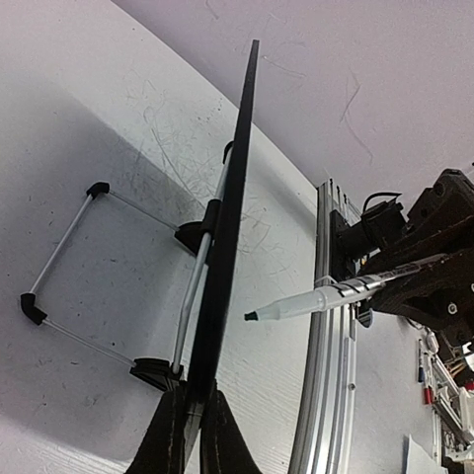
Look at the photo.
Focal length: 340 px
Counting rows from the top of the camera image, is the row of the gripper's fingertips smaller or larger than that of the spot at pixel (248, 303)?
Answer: The row number is larger for the gripper's fingertips.
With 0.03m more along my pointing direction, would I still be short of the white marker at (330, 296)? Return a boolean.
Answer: True
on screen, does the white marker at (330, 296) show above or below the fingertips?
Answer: The white marker at (330, 296) appears above the fingertips in the photo.
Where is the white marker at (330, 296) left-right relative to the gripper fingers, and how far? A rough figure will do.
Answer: Roughly 5cm to the right.
